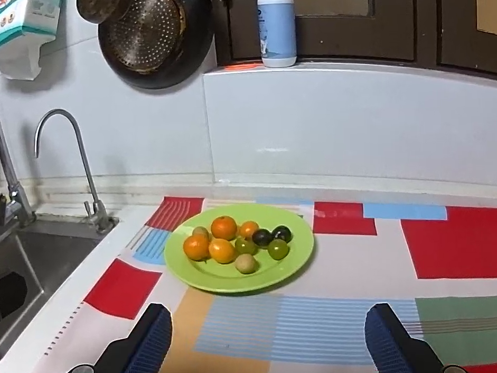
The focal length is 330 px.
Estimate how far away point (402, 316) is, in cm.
34.6
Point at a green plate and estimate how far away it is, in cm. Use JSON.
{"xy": [209, 275], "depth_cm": 41.6}
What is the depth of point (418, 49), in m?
0.471
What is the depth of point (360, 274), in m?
0.418
